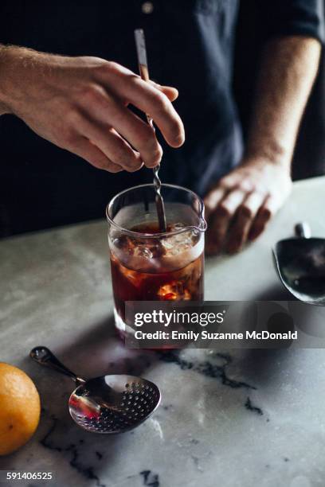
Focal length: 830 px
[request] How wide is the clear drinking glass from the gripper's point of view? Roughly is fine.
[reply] The clear drinking glass is approximately 9 centimeters in width.
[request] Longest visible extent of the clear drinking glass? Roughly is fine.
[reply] End to end, the clear drinking glass spans about 15 centimeters.
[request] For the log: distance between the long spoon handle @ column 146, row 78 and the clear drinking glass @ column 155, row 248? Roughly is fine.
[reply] Taking depth into account, the long spoon handle @ column 146, row 78 and the clear drinking glass @ column 155, row 248 are 16 centimeters apart.
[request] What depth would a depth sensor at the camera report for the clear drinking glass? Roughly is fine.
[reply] In this image, the depth of the clear drinking glass is roughly 75 centimeters.
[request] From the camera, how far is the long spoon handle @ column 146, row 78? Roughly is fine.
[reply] The long spoon handle @ column 146, row 78 appears at a camera distance of 76 centimeters.
